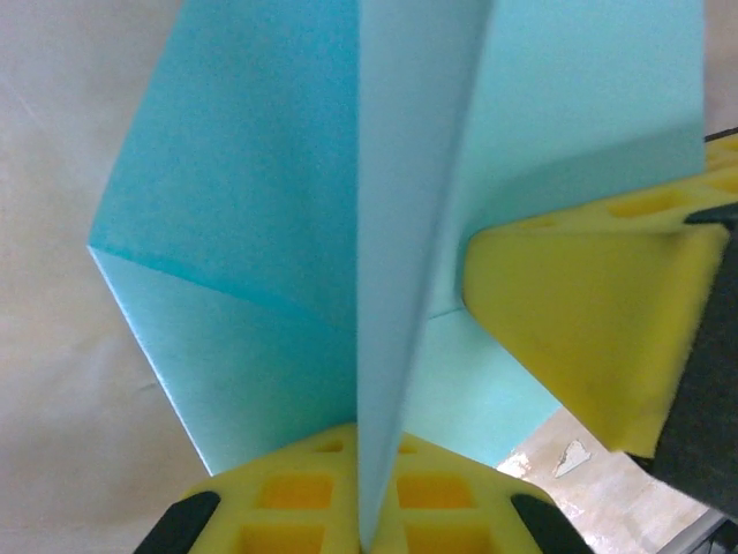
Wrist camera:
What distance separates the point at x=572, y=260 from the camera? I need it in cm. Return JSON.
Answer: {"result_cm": 6.3}
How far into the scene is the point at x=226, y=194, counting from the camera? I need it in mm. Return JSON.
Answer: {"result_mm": 65}
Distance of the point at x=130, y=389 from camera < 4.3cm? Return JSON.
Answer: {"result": false}
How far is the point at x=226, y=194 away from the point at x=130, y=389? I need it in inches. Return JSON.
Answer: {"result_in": 1.3}
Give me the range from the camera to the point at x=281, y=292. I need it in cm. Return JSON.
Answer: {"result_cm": 7.4}
